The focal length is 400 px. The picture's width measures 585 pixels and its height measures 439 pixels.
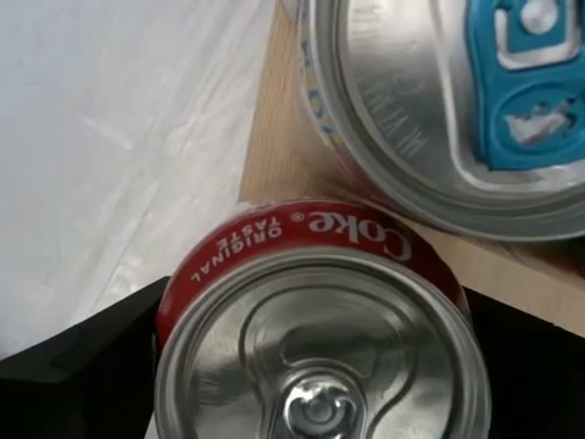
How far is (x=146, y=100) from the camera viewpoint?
31.3cm

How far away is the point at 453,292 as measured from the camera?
2.94 inches

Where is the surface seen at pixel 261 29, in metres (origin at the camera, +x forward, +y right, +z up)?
(0.309, -0.025, 0.149)

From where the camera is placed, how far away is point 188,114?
31.6 centimetres

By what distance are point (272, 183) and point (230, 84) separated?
0.16 metres

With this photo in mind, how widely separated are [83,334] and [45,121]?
314 millimetres

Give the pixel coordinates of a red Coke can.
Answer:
[317, 320]

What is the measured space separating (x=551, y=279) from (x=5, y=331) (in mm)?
418

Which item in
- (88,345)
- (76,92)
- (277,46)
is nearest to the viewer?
(88,345)

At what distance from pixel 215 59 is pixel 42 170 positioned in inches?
6.85

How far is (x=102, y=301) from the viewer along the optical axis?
33.7 centimetres

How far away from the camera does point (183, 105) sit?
1.033 feet

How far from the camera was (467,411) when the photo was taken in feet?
0.23

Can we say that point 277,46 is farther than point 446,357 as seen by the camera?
Yes

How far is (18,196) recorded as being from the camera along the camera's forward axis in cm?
32.1

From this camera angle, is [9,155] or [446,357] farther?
[9,155]

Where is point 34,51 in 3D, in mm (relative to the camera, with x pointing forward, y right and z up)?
(304, -210, 137)

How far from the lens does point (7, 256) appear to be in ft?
1.08
